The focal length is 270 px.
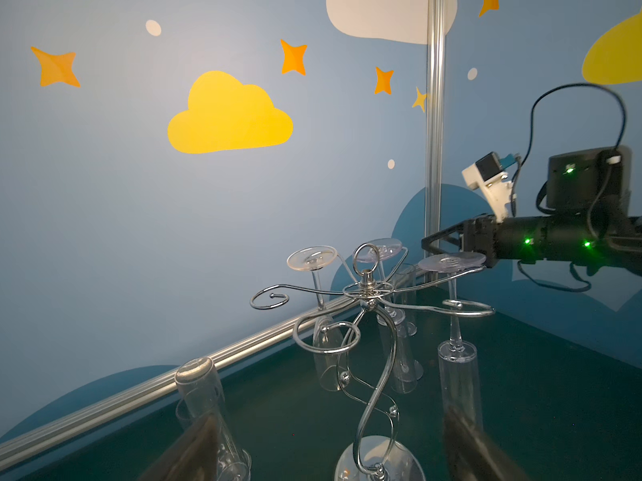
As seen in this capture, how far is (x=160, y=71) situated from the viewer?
1.619 ft

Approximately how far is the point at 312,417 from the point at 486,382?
368mm

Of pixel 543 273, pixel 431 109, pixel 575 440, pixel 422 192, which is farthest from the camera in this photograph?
pixel 422 192

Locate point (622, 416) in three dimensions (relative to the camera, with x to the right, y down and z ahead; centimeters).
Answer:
(52.9, 28.5, 43.2)

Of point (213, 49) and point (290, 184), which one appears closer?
point (213, 49)

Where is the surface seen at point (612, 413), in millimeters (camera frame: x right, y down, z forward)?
(520, 285, 440)

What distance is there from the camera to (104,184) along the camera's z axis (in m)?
0.479

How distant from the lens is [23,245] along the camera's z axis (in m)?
0.440

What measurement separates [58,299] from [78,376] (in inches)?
5.88

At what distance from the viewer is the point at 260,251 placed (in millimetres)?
645

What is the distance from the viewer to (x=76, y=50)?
17.33 inches

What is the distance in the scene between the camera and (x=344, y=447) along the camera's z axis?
1.461 ft

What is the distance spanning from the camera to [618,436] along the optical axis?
0.403 m

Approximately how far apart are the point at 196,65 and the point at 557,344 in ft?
3.097

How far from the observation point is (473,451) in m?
0.067

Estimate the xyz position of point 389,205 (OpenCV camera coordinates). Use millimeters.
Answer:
(208, -94, 829)

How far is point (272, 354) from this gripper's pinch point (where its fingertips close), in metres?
0.661

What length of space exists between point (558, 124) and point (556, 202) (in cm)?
42.0

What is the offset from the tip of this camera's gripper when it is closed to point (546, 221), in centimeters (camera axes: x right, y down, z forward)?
(27.8, -8.1, 24.2)

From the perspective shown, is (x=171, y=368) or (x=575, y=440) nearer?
(x=575, y=440)

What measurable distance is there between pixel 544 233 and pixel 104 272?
27.34 inches

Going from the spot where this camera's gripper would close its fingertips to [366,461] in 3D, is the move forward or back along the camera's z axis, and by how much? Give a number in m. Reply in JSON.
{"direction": "forward", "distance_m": 0.314}

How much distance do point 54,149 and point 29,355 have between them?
1.085 feet

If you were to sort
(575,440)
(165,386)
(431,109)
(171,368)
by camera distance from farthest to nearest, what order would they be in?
(431,109) → (171,368) → (165,386) → (575,440)

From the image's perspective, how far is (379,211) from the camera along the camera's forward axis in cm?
81.4

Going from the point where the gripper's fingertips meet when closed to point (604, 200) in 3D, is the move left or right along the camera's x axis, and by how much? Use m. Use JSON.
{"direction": "right", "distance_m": 0.299}
